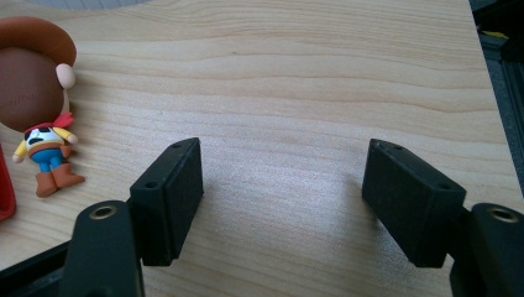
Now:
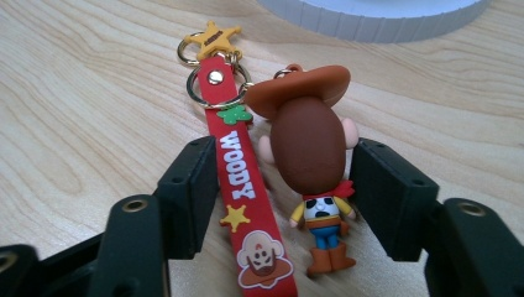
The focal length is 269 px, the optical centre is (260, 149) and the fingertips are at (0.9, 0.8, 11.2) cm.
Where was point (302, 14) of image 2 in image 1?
out of view
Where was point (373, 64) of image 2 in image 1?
[120, 23]
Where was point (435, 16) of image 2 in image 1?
out of view
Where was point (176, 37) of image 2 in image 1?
out of view
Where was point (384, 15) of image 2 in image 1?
out of view
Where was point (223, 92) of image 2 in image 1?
out of view
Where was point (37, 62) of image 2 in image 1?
out of view
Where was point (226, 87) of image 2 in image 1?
out of view
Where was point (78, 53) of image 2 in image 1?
out of view
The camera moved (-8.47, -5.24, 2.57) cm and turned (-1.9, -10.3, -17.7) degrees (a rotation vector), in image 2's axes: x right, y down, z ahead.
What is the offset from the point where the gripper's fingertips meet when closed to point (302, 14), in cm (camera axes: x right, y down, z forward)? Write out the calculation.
Match in image 1: out of view, so can't triangulate
Depth ≈ 14.4 cm
Right of the camera = (x - centre x) · depth / focal length = (302 - 260) · 14.4 / 269 = 2.2 cm
Down from the camera = (y - centre y) · depth / focal length = (14 - 149) · 14.4 / 269 = -7.2 cm
From the fingertips = (right, down, depth) - fingertips = (2.2, -7.2, 14.4) - (0.9, 0.8, 11.2) = (1.3, -8.0, 3.2) cm
Is that point where the fingertips would close? no
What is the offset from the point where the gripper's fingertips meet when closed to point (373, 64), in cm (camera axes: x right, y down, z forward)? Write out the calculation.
Match in image 1: (120, 23)
Lens distortion: small
Without the rotation = (120, 23) rotated by (1.9, 10.3, 17.7) degrees = (217, -8)
Parallax in x = 217 - 373 = -156 px
Pixels from centre = 217 - 260 = -43 px
Depth = (focal length · move right - pixels from centre · move ahead) / parallax = (269 · (-8.47) - (-43) · 2.57) / (-156) = (-2278.43 - (-110.51)) / (-156) = -2167.92 / (-156) = 13.9 cm
Right of the camera = (x - centre x) · depth / focal length = (373 - 260) · 13.9 / 269 = 5.8 cm
Down from the camera = (y - centre y) · depth / focal length = (64 - 149) · 13.9 / 269 = -4.4 cm
From the fingertips = (right, down, depth) - fingertips = (5.8, -4.4, 13.9) - (0.9, 0.8, 11.2) = (4.9, -5.2, 2.7) cm
Is that point where the fingertips would close? no
